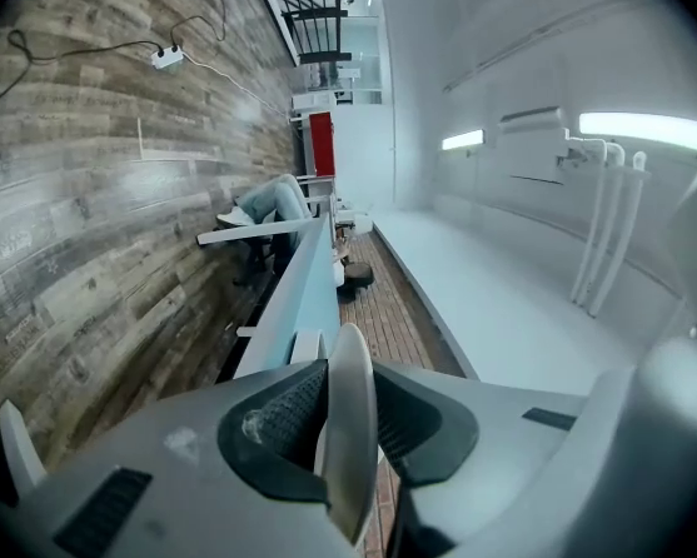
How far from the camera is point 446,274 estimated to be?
167.8 centimetres

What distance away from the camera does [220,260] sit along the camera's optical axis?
112.5 cm

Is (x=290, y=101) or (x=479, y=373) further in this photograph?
(x=290, y=101)

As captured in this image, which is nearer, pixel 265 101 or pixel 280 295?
pixel 280 295

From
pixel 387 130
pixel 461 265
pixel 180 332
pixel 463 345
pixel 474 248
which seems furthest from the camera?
pixel 387 130

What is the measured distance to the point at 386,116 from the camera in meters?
3.25

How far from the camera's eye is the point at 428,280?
1.60 metres

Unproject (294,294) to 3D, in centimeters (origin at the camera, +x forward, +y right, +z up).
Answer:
(30.2, -8.8, -2.6)

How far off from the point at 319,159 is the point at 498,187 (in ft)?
10.09

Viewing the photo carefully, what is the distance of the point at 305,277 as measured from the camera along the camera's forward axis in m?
0.35

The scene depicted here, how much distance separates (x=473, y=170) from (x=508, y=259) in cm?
188.0

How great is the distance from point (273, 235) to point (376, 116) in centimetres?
384.1

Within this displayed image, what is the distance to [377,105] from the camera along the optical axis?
10.250 ft

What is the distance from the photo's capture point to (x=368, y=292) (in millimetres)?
1738

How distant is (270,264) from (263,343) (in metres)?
1.78

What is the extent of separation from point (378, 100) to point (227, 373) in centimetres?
539.1

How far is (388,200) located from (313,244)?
4.17 m

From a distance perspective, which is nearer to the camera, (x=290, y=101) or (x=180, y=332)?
(x=180, y=332)

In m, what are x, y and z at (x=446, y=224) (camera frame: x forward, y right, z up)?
(3.196, 1.802, 0.984)

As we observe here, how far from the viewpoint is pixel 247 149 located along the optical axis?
1.41 meters

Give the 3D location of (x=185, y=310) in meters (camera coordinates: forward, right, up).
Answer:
(0.790, -0.838, -0.177)

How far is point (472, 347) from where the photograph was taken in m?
0.97

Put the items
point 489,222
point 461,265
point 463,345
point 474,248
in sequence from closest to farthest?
point 463,345 → point 461,265 → point 474,248 → point 489,222
